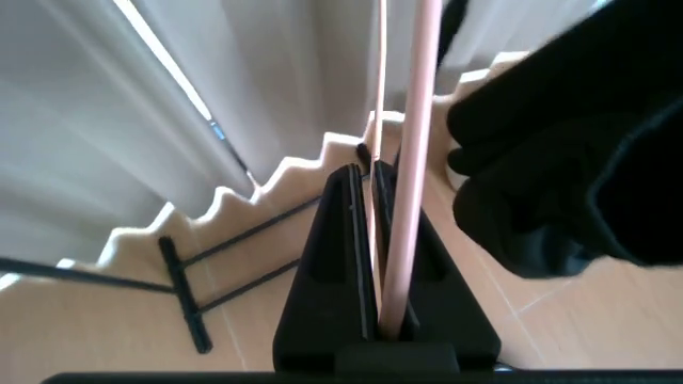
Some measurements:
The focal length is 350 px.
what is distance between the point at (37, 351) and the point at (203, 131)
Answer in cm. 94.7 cm
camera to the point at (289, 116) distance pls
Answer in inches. 39.9 in
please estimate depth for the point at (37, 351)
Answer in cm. 110.4 cm
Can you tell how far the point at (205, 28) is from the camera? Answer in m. 0.638 m
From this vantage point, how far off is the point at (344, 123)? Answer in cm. 119.0 cm
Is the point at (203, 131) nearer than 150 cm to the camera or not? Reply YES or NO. YES
